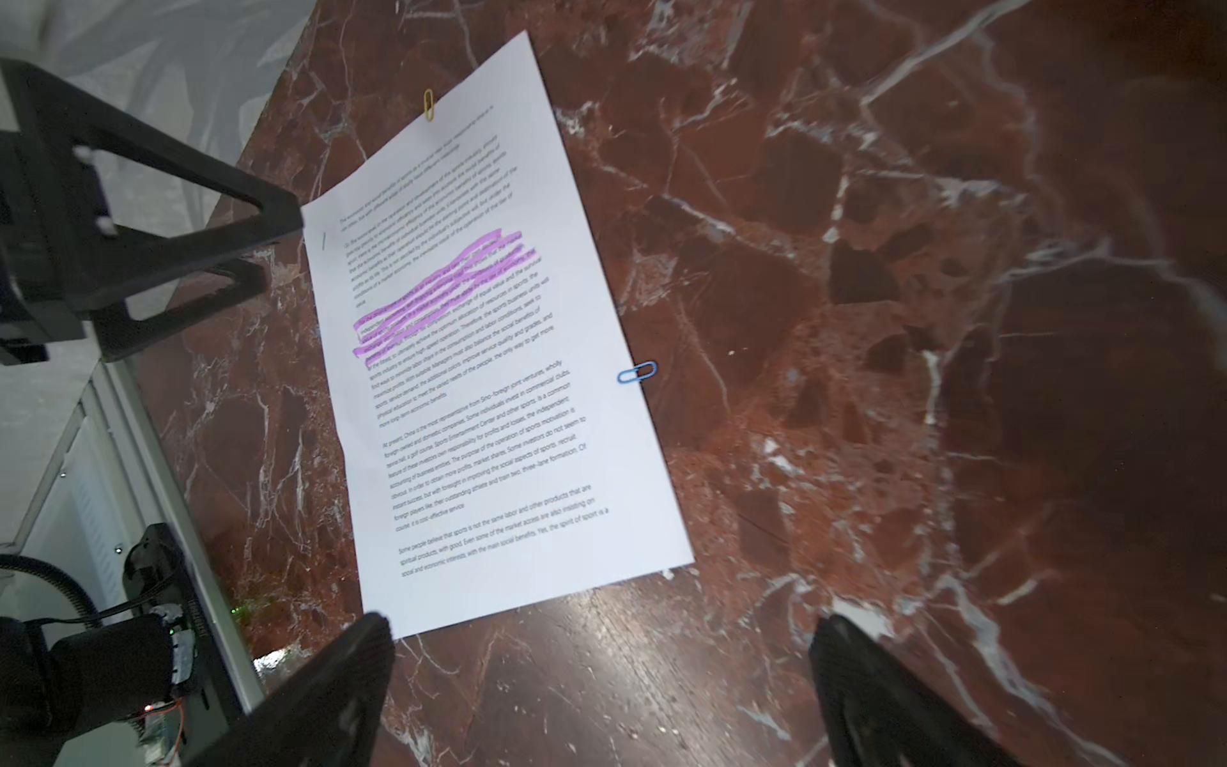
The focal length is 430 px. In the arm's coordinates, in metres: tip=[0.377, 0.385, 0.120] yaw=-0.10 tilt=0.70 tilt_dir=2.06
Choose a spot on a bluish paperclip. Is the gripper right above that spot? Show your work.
Bluish paperclip: pixel (641, 365)
Where the gripper would land: (707, 529)
Offset right in the picture ≈ -0.031 m
Offset up in the picture ≈ 0.072 m
Picture right, in the arm's axes = (cos(yaw), sin(yaw)) = (cos(-0.10), sin(-0.10)) = (0.995, -0.100)
Picture up, in the arm's axes = (-sin(yaw), cos(yaw)) = (0.100, 0.995)
Move = offset right * picture right + offset up * picture up = -0.031 * (0.995, -0.100) + 0.072 * (0.100, 0.995) = (-0.024, 0.075) m
Goal = tip + move = (0.377, 0.385) + (-0.024, 0.075) = (0.353, 0.460) m
Length of the move = sqrt((-0.024)^2 + 0.075^2) = 0.079 m
Lined up (within 0.02 m)? 0.079 >= 0.02, so no
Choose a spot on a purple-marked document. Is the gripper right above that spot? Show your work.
Purple-marked document: pixel (513, 504)
Where the gripper would land: (707, 529)
Offset right in the picture ≈ -0.106 m
Offset up in the picture ≈ 0.003 m
Picture right, in the arm's axes = (cos(yaw), sin(yaw)) = (cos(-0.10), sin(-0.10)) = (0.995, -0.100)
Picture up, in the arm's axes = (-sin(yaw), cos(yaw)) = (0.100, 0.995)
Move = offset right * picture right + offset up * picture up = -0.106 * (0.995, -0.100) + 0.003 * (0.100, 0.995) = (-0.105, 0.014) m
Goal = tip + move = (0.377, 0.385) + (-0.105, 0.014) = (0.272, 0.399) m
Length of the move = sqrt((-0.105)^2 + 0.014^2) = 0.106 m
Lined up (within 0.02 m)? 0.106 >= 0.02, so no
